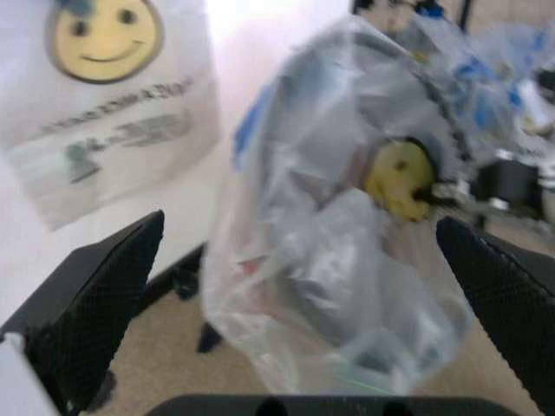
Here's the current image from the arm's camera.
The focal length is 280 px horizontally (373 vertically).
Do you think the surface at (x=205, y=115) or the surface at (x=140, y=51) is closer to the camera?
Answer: The surface at (x=140, y=51) is closer to the camera.
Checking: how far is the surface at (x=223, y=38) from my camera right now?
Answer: Around 18.2in.
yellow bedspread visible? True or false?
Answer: False
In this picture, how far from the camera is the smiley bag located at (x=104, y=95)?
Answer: Maybe 14.8in.
